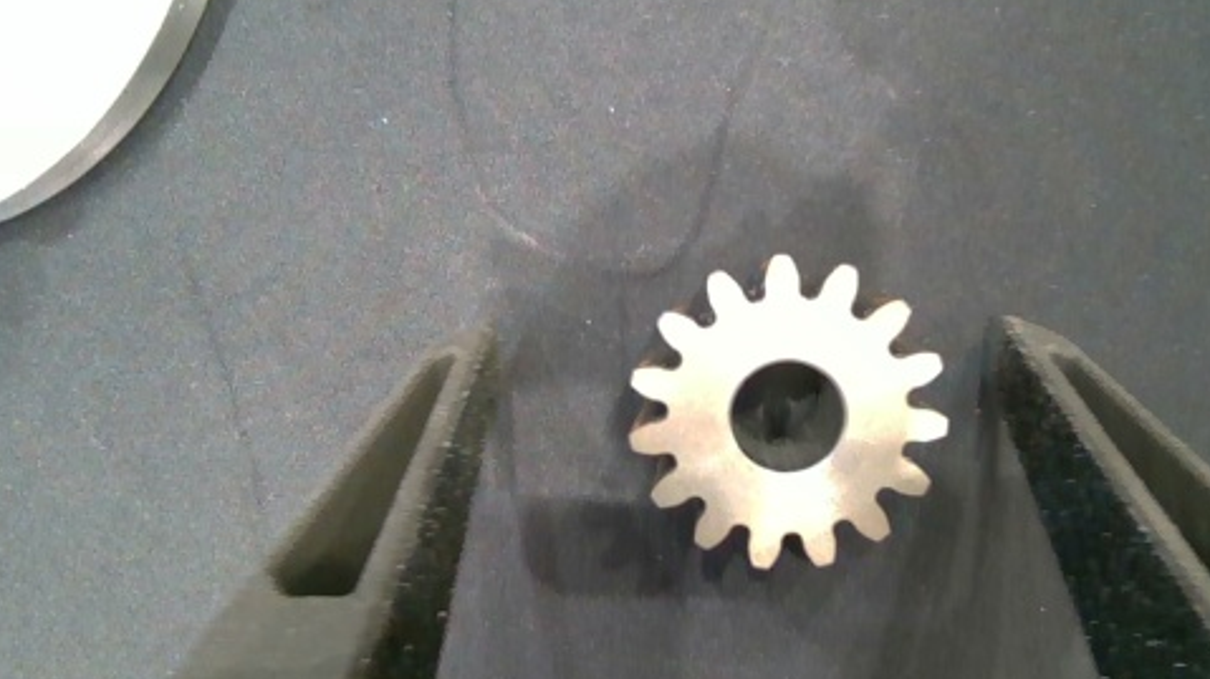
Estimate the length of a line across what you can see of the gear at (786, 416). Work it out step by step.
Physical size ≈ 3.7 cm
Edge pixels: (780, 256), (792, 533)
Size in the image = √((792 - 780)² + (533 - 256)²) = 277 px
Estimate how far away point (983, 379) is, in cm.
12.9
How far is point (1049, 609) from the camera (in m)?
0.13
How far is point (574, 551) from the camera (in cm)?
13.7
